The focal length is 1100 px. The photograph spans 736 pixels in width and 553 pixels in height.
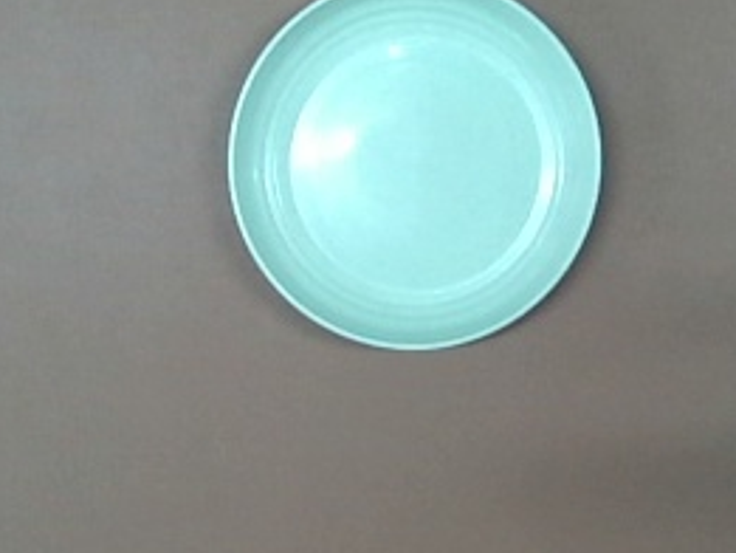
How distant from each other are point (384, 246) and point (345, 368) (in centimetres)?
7.3

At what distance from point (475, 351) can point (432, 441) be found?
0.190ft

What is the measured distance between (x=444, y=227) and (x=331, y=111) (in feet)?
0.292

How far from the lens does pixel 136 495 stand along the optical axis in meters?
0.639

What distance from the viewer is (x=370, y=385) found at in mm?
627

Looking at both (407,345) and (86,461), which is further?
(86,461)

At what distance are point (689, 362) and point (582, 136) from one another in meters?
0.143

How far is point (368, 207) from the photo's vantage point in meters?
0.616

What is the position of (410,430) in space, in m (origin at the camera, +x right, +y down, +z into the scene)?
(0.025, 0.089, 0.627)

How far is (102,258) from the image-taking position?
631mm

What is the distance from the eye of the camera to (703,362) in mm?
614

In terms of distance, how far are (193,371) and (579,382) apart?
0.222 m

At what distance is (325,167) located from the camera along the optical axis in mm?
615

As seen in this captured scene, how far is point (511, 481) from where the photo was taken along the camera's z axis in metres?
0.625

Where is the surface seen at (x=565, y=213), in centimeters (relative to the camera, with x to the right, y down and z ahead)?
(10.8, -3.4, 59.8)

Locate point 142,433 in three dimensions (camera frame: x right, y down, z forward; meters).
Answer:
(-0.131, 0.092, 0.636)

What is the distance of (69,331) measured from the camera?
0.635 meters

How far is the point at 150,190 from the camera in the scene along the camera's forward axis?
62.7 cm

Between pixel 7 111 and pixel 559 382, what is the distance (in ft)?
1.142
